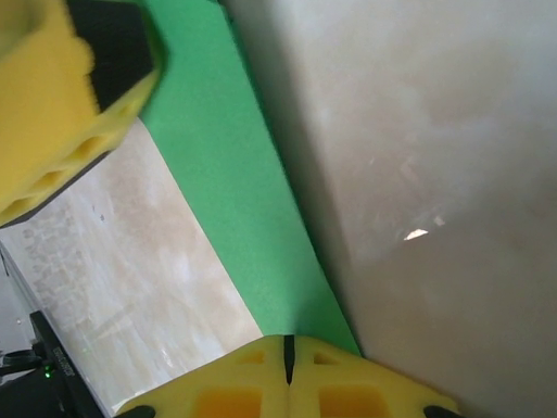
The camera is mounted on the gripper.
<question>Is it the case that the point at <352, 266> lies farther from the camera than the point at <39, 200>? (Y/N)</question>
<answer>N</answer>
<question>Does the point at <101, 363> or the point at <476, 305> sit farther from the camera?</question>
<answer>the point at <101, 363></answer>
<question>Please report the distance between the lens and the point at <220, 290>.</question>
<answer>11.9 centimetres</answer>
<question>Need depth of the point at <230, 23> from the camera.</question>
<answer>7.8 centimetres</answer>
<question>Find the depth of the point at <164, 282>.</question>
<answer>15.0 centimetres</answer>
